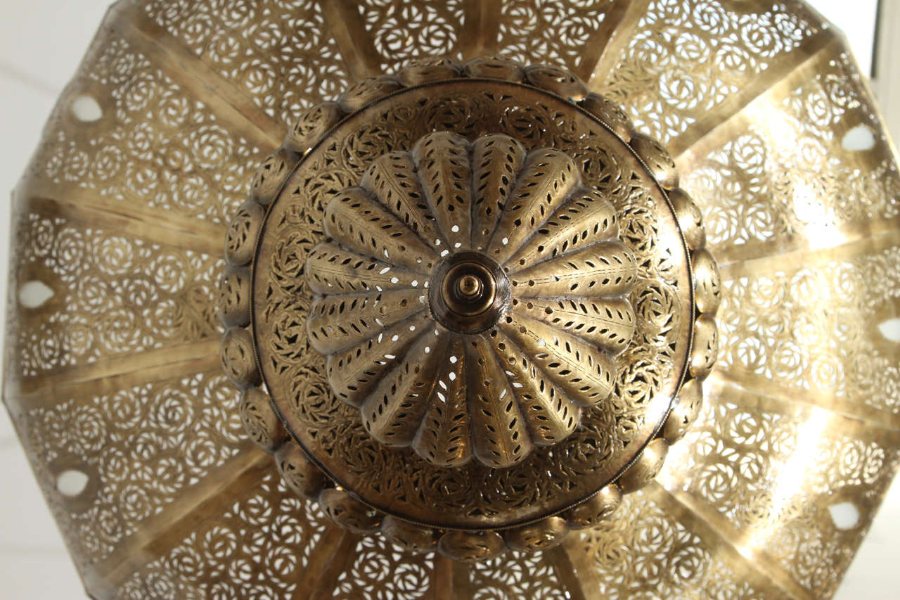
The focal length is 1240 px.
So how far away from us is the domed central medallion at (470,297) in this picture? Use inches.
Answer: 24.7
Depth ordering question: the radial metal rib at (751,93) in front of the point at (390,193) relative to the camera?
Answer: no
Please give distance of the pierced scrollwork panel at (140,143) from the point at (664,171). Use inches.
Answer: 13.2
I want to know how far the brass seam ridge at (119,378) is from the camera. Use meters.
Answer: 0.795
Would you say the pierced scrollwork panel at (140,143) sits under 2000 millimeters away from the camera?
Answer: yes
